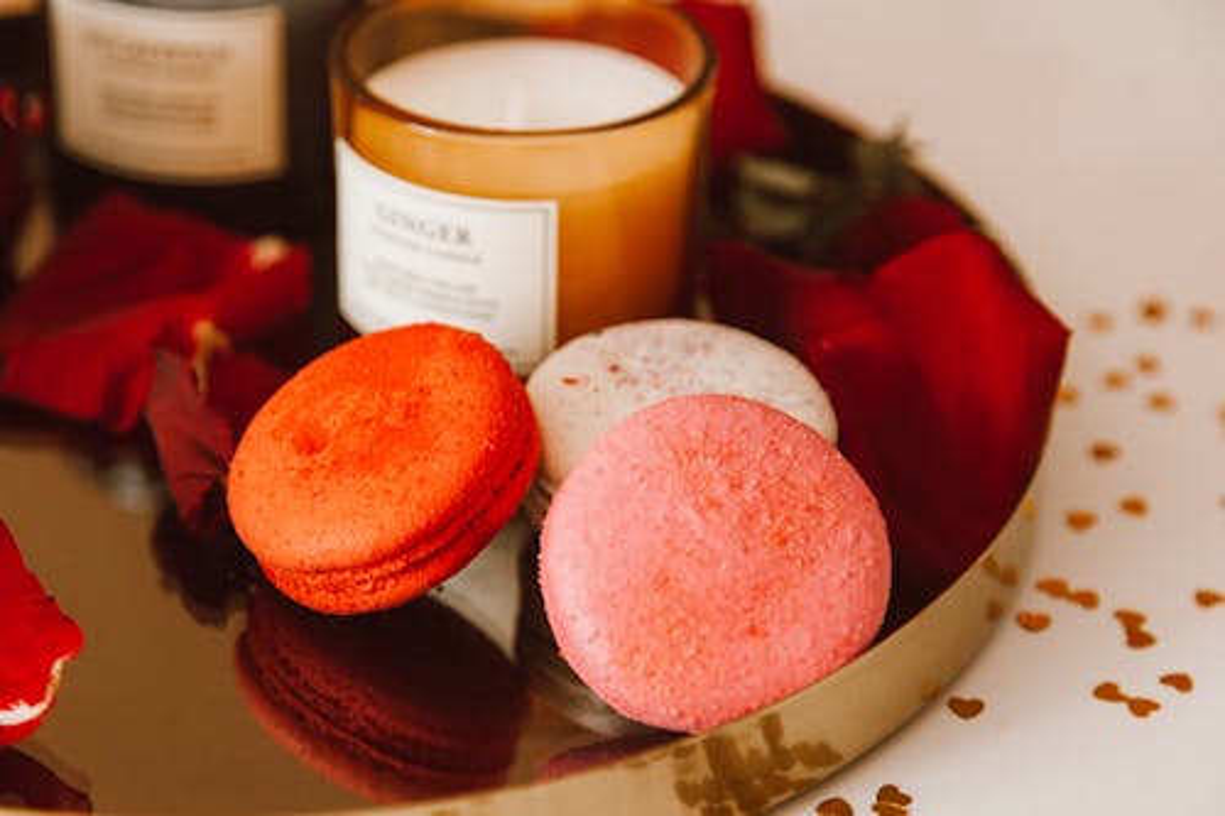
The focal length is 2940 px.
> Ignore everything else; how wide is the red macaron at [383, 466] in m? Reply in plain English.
About 0.045m.
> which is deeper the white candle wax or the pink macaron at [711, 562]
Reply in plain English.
The white candle wax is further away.
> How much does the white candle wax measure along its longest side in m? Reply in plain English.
It's 0.051m long.
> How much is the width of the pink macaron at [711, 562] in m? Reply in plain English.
It's about 0.047m across.
